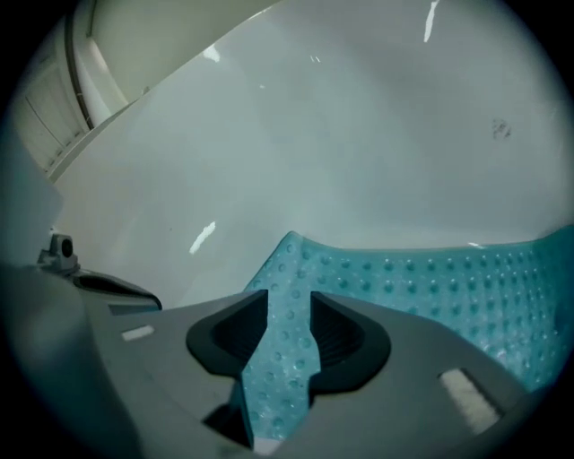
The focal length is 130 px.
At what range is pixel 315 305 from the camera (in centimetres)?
8.5

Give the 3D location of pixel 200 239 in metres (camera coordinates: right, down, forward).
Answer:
(-0.162, 0.024, 0.218)

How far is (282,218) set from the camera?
247 millimetres

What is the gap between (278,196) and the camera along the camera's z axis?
23.6 centimetres

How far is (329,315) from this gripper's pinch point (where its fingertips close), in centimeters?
4.8

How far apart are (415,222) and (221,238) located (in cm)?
34.5

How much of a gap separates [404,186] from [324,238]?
0.16m

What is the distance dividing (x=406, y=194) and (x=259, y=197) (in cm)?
24.2

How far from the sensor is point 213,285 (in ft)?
0.73

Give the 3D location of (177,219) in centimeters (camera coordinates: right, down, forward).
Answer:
(-20.1, -1.3, 20.1)

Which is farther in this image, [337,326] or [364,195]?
[364,195]

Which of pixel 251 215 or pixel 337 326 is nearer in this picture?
pixel 337 326

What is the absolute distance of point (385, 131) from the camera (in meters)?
0.13

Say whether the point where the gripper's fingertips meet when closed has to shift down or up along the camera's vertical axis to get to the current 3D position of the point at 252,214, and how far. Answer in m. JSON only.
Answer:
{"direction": "up", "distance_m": 0.075}

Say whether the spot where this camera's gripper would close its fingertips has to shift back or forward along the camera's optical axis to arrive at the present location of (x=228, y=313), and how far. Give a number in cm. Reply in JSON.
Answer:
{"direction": "back", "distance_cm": 5.2}

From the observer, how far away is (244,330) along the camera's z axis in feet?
0.20

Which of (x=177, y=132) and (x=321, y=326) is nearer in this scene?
(x=321, y=326)

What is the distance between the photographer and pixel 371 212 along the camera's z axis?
210 mm

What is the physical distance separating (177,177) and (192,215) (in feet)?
0.24

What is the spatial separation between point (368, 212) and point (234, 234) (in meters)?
0.24

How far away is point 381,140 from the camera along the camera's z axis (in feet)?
0.45

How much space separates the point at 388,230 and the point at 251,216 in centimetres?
25.1

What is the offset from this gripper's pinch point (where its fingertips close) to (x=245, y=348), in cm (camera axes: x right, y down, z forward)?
(-1.9, 1.8, -4.6)

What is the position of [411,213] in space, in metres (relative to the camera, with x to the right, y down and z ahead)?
(0.203, -0.021, 0.181)

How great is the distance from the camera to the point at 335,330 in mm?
63
